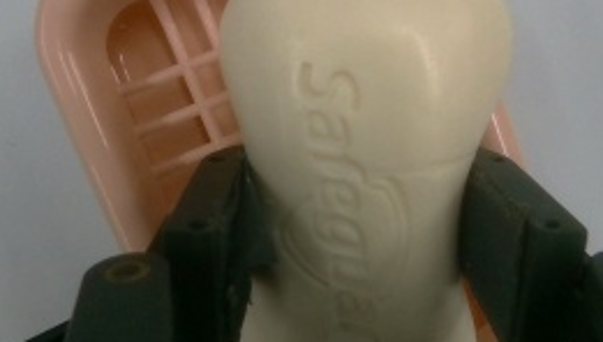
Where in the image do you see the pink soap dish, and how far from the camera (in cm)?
[88,47], 10.3 cm

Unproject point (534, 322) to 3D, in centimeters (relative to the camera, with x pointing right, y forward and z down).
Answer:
(3.4, 7.3, 2.2)

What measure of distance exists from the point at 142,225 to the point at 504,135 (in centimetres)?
8.0

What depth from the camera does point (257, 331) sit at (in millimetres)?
97

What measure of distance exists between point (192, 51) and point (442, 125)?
2.57 inches

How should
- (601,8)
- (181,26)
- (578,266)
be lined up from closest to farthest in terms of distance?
(578,266), (181,26), (601,8)

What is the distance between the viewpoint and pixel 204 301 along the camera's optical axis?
7.3 centimetres

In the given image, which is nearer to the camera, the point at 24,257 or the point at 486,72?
the point at 486,72

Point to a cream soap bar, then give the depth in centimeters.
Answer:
(368,139), 7.9 centimeters

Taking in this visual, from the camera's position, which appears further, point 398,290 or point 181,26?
point 181,26

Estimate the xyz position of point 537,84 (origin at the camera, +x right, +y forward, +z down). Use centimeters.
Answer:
(6.6, 13.9, -2.4)

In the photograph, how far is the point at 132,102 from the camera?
0.380ft

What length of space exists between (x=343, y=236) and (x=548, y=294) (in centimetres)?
3.2

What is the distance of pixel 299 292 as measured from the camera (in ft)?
0.296

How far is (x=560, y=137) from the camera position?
0.142 metres

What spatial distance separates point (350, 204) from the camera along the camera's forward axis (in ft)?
0.272

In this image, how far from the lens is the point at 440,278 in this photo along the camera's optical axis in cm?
9.0

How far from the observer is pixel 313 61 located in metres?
0.077

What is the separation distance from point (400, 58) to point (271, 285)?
0.046 meters
